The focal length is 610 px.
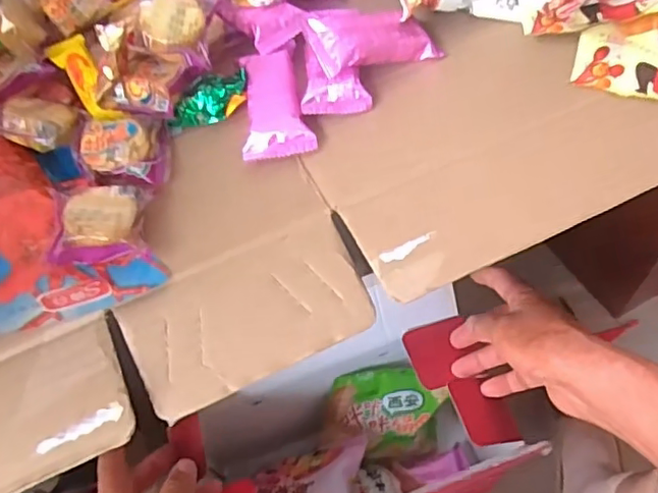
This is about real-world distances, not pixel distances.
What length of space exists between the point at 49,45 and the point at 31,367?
221 millimetres

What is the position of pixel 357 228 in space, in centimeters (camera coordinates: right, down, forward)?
(1.7, -1.1, 36.5)

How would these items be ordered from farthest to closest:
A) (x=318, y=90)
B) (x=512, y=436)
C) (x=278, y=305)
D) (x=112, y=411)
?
(x=512, y=436) → (x=318, y=90) → (x=278, y=305) → (x=112, y=411)

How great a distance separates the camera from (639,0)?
40.0cm

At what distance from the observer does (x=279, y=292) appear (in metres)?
0.358

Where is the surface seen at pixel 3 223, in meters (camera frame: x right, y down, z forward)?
(-0.183, -0.013, 0.344)

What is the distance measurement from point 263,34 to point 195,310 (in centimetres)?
19.4

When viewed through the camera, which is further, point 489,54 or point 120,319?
point 489,54

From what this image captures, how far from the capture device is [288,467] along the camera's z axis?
57.3 cm

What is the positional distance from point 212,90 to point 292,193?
0.089 meters

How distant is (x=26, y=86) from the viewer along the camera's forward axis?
0.413 metres

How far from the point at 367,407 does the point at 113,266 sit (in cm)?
31.0

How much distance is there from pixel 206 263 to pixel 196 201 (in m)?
0.043

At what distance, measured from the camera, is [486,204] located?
0.362 m

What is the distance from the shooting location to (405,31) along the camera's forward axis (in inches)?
16.00

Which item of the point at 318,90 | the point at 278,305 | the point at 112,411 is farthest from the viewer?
the point at 318,90

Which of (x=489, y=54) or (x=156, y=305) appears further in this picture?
(x=489, y=54)

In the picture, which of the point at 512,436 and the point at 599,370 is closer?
the point at 599,370

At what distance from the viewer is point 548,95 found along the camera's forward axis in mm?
397

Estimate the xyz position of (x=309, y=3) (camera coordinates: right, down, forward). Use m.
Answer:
(-0.015, -0.178, 0.450)

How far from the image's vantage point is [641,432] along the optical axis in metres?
0.325

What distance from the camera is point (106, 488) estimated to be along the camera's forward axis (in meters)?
0.399

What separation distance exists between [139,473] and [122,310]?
0.166 meters
